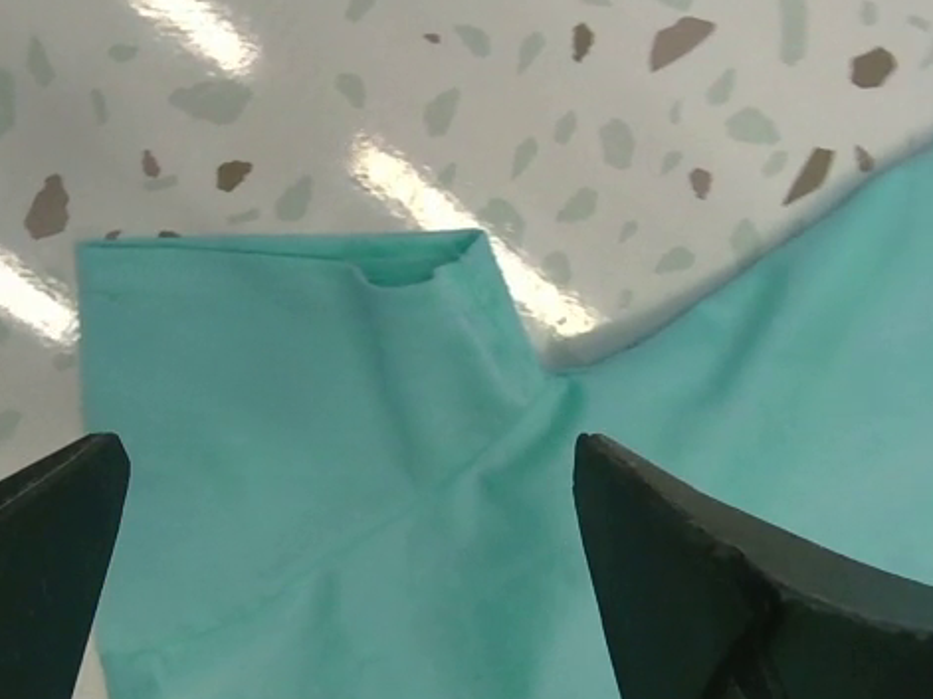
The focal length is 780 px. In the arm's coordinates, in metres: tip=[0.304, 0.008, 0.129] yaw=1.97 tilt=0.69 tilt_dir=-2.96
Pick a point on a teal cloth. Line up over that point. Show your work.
Teal cloth: pixel (347, 602)
Where the gripper would land: (297, 337)
Offset right in the picture ≈ 0.017 m
Offset up in the picture ≈ -0.101 m
Picture right, in the arm's axes = (cos(yaw), sin(yaw)) = (cos(1.97), sin(1.97)) = (-0.389, 0.921)
Picture up, in the arm's axes = (-sin(yaw), cos(yaw)) = (-0.921, -0.389)
Move = offset right · picture right + offset up · picture up = 0.017 · (-0.389, 0.921) + (-0.101) · (-0.921, -0.389) = (0.086, 0.055) m
New position = tip + move = (0.304, 0.008) + (0.086, 0.055) = (0.390, 0.063) m
Length of the move = √(0.086² + 0.055²) = 0.102 m
Lined up before moving (within 0.02 m)? 0.102 ≥ 0.02, so no
